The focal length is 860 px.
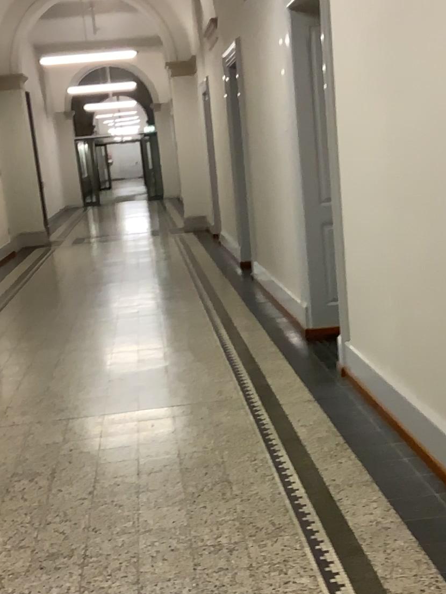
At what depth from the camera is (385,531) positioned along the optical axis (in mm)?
3127

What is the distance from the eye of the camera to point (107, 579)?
2953mm

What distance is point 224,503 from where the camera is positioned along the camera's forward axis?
350cm

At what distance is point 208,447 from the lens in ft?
13.5

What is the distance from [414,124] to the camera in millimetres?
3685

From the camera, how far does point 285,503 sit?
136 inches

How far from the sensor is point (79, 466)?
4021 millimetres

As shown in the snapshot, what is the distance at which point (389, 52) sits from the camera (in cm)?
393

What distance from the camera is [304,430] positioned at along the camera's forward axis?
165 inches
